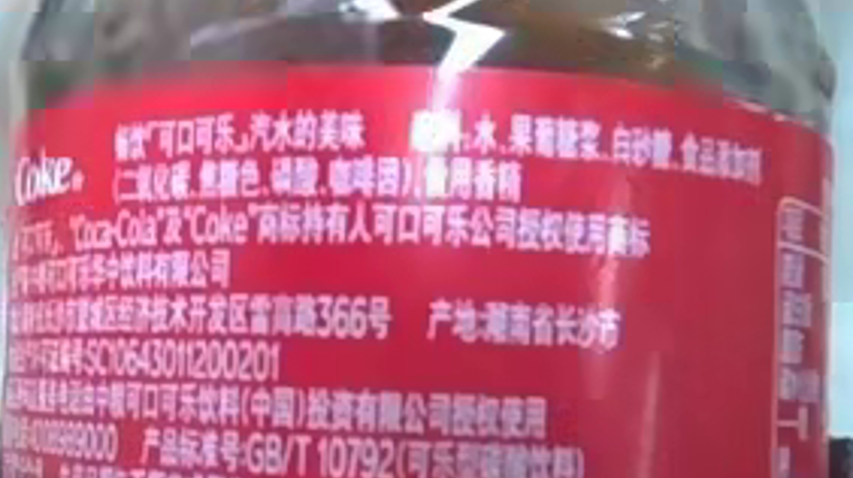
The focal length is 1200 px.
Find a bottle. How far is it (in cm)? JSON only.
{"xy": [412, 455], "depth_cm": 6.5}
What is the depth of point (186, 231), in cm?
6.9
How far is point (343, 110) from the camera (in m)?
0.067
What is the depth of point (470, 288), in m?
0.065
